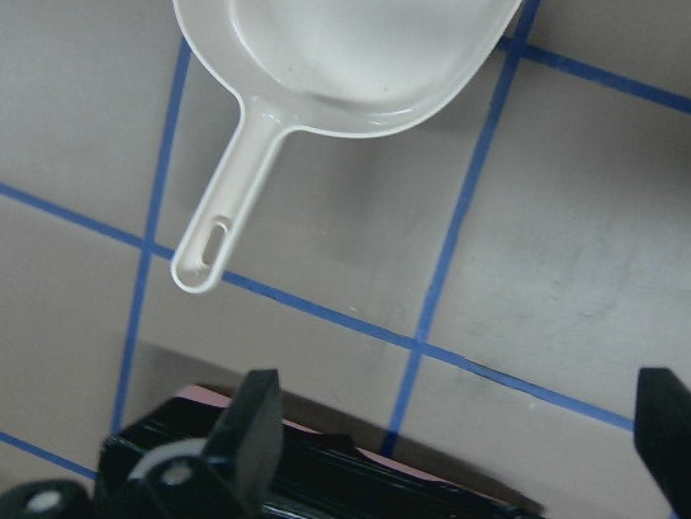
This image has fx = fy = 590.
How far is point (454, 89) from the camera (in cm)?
38.2
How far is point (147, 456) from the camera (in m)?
0.41
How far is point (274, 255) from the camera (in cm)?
47.6
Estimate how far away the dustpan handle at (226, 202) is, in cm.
38.2
